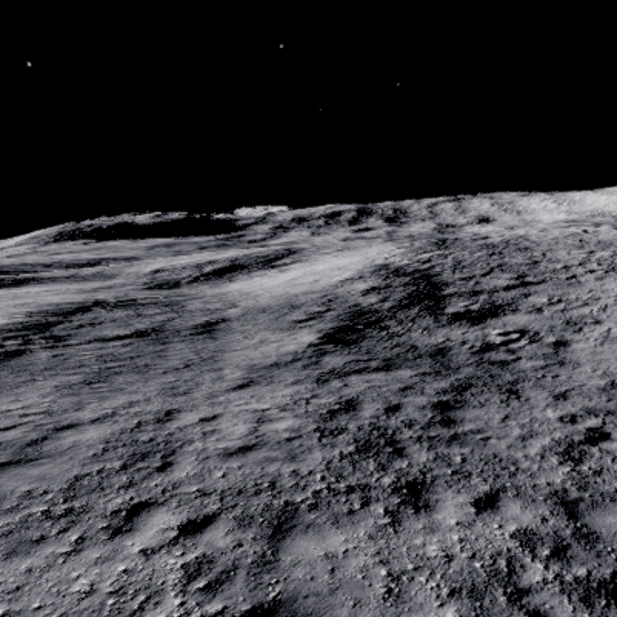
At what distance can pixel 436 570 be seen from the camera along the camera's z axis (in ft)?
20.1

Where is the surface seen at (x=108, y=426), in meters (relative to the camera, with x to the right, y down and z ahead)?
(-4.17, 2.41, 10.48)

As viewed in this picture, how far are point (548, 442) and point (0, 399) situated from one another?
488 inches

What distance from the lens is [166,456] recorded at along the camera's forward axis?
9.11 meters

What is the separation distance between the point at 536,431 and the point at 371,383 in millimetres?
4339

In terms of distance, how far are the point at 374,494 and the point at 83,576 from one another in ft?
13.2

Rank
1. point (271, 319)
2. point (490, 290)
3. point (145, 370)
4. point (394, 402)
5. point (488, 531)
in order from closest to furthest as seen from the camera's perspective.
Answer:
point (488, 531), point (394, 402), point (145, 370), point (271, 319), point (490, 290)

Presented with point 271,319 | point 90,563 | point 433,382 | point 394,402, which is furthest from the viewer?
point 271,319

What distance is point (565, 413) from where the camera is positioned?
1129cm

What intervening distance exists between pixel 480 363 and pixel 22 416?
12293mm

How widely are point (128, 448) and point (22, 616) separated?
4076mm

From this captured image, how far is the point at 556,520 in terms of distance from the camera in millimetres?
7171

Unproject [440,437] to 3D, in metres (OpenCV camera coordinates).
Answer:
(2.55, 2.44, 10.00)

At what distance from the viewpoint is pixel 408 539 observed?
672cm

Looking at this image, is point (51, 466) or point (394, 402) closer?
point (51, 466)

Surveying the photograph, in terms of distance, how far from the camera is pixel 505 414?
11257mm

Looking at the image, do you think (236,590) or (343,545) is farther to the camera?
(343,545)

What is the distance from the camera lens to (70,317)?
22.6 m

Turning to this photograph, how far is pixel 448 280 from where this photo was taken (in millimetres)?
27646

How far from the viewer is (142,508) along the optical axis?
7419 mm

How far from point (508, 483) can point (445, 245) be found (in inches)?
1456

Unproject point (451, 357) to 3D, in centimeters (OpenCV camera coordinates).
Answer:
(449, 147, 1595)

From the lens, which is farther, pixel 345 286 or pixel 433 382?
pixel 345 286
